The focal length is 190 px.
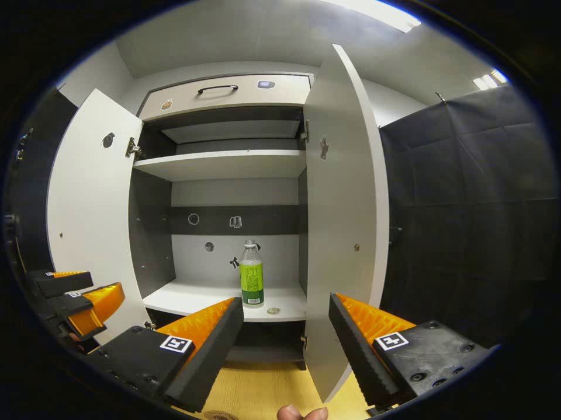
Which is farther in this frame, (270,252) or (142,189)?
(270,252)

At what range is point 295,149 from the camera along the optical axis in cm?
71.1

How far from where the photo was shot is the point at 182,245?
0.680 metres

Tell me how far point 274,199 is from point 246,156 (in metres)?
0.327

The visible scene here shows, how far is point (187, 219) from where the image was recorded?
0.687 meters

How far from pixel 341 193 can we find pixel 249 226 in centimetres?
52.6

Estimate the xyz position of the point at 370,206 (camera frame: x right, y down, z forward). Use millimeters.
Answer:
(87, -5, 166)

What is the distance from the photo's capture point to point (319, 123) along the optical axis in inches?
12.30

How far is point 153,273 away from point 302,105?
737mm

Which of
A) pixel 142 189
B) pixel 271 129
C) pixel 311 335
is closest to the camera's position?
pixel 311 335

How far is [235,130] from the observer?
588 millimetres

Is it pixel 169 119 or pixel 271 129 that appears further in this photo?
pixel 271 129

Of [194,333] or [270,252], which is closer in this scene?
[194,333]

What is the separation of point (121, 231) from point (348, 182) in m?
0.505

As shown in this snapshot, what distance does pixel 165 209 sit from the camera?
24.41 inches

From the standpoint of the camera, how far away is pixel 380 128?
3.784ft

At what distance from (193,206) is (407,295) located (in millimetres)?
1232

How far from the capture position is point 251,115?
47.4 centimetres

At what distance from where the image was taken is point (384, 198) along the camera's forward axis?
15.7 centimetres

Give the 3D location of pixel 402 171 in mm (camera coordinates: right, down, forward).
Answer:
(753, -275, 962)

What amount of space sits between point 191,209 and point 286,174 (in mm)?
405

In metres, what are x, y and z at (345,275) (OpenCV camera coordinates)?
(0.083, 0.095, 0.215)

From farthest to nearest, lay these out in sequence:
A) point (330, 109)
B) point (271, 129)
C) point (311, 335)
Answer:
point (271, 129) > point (311, 335) > point (330, 109)
